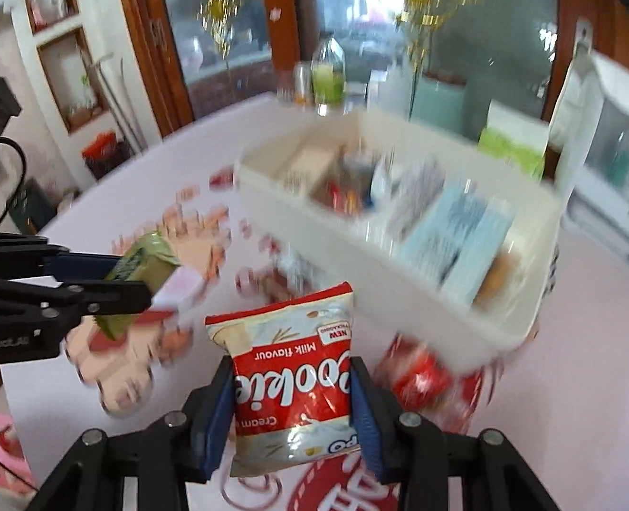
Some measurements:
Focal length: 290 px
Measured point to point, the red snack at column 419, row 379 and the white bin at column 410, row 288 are 6.5 cm apart.
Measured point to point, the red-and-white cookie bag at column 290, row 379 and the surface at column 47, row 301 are 11.4 cm apart.
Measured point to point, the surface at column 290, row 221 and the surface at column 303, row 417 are 18.8 cm apart.
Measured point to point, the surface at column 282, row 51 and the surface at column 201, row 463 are 83.2 cm apart.
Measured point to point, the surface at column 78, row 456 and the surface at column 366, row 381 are 9.6 cm apart.
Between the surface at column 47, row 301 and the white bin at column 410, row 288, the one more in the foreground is the surface at column 47, row 301.
